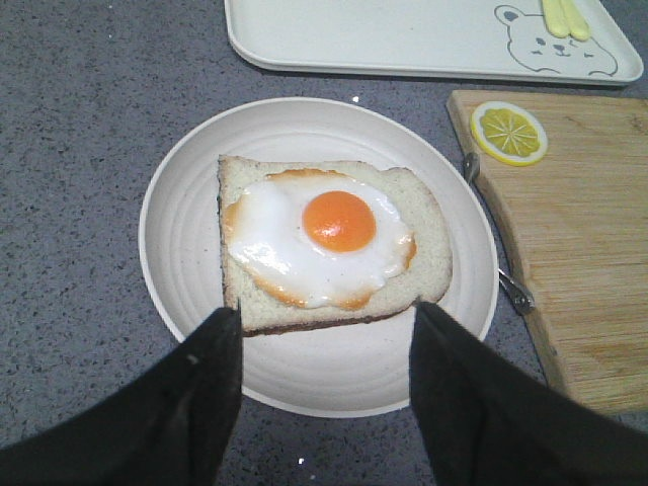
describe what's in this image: A fried egg on a slice of bread sits on a round white plate between two dark gripper fingers, with a wooden board, a lemon slice and a white tray with a bear drawing nearby on a dark speckled surface.
Estimate how far from the lens the point at (191, 102) is. Report lengths in inches. Just the number. 13.3
Is the gap between the camera and the point at (529, 395) smaller than 6in? Yes
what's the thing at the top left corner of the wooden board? a lemon slice
how far between the round white plate near (182, 218) and the point at (126, 29)
Report lengths in inches. Just the number. 6.7
